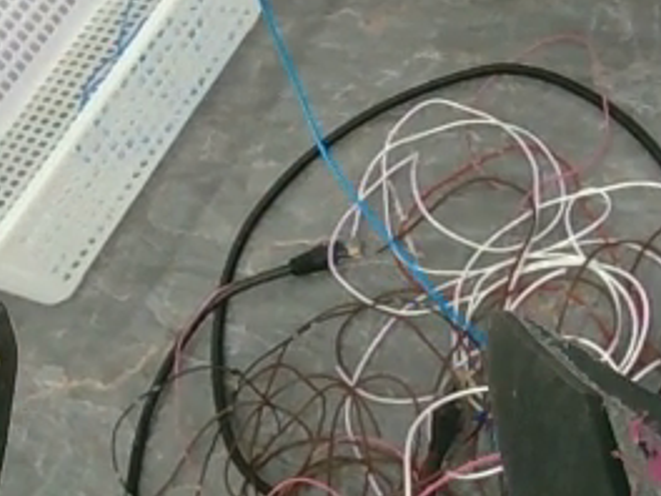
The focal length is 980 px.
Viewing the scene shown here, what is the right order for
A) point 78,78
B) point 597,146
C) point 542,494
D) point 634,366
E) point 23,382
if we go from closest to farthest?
1. point 542,494
2. point 634,366
3. point 597,146
4. point 23,382
5. point 78,78

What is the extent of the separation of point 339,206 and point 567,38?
169mm

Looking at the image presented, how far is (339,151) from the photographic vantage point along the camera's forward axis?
617 millimetres

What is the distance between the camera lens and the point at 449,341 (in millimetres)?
512

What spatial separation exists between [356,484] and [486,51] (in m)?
0.280

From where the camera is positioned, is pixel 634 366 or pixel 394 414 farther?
pixel 394 414

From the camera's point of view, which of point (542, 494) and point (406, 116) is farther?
point (406, 116)

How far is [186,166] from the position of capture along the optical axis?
0.672 m

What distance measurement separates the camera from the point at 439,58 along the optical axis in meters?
0.625

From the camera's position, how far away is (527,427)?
0.432 ft

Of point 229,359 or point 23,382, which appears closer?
point 229,359

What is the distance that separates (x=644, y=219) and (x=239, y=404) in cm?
23.7

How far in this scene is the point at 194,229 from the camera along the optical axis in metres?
0.636

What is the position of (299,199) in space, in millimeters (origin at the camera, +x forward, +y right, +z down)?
(612, -20, -31)

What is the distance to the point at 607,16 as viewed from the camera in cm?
58.6

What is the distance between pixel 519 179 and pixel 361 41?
175 mm

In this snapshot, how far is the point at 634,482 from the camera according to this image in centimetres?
9.5

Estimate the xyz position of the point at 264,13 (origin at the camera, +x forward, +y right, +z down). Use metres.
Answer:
(0.719, -0.050, -0.174)

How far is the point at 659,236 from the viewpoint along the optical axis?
49.6cm

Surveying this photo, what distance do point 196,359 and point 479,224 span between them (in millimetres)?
182

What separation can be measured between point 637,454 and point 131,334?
0.540 meters

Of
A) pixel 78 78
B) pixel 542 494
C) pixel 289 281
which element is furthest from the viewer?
pixel 78 78

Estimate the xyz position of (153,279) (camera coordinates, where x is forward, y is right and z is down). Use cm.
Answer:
(62.8, -11.4, 2.0)
